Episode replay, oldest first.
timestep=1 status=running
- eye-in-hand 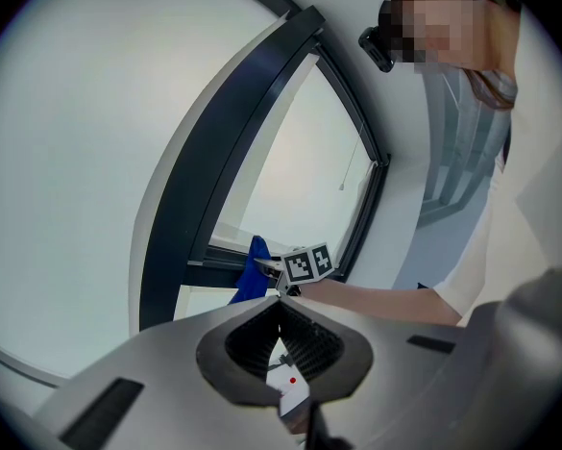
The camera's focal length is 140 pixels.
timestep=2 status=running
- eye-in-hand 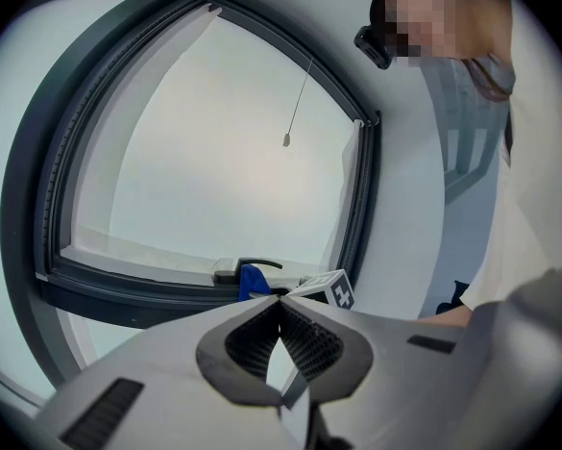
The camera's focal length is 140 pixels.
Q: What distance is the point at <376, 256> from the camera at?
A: About 483 millimetres.
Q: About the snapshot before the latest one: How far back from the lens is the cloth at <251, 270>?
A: About 378 millimetres.
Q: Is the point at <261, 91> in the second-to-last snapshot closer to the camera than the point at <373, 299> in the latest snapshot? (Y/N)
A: Y.
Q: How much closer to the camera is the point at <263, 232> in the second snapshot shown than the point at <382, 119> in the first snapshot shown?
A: 219 millimetres.
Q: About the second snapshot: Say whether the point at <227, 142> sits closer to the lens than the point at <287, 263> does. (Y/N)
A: Y.
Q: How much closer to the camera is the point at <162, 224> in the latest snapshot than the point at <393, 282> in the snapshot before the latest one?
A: 402 millimetres.
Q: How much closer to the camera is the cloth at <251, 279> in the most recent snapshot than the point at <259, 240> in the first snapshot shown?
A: 104 millimetres.
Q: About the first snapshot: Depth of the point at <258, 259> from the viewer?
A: About 374 millimetres.
